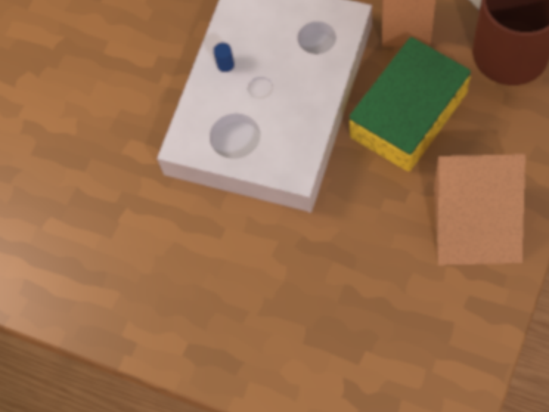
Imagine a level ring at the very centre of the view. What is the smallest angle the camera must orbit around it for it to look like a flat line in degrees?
65°

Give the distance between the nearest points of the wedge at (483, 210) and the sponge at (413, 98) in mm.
27 mm

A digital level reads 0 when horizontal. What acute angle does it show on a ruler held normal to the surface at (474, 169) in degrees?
51°

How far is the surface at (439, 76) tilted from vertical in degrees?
90°

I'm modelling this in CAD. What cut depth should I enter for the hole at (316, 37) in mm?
20 mm

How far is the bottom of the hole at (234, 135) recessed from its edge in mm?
17 mm

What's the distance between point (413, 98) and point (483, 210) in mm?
125 mm

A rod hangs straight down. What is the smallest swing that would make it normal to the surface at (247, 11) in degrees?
0°

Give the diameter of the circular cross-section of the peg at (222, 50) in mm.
17 mm

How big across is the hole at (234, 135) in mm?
47 mm

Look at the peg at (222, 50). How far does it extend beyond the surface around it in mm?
24 mm

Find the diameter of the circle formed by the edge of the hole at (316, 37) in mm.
37 mm

